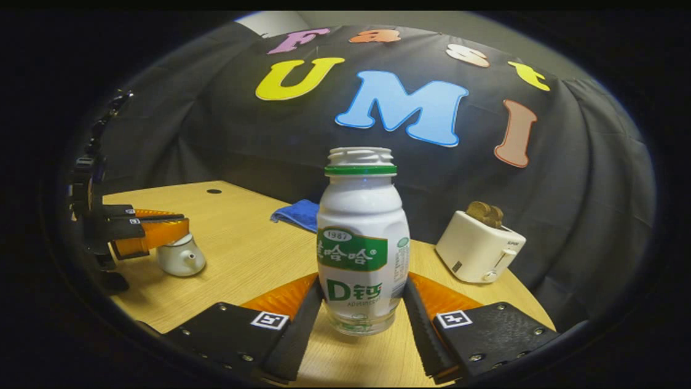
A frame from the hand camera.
- please estimate depth for pixel (256, 181)
- 675mm
- The table at pixel (243, 255) — depth?
- 278mm
- What distance is pixel (486, 282) from the camera at?
- 305mm
- Estimate the camera's range to pixel (343, 177).
- 101mm
- how far the table at pixel (243, 255) from pixel (256, 181)
- 455mm
- Range to pixel (466, 95)?
- 439mm
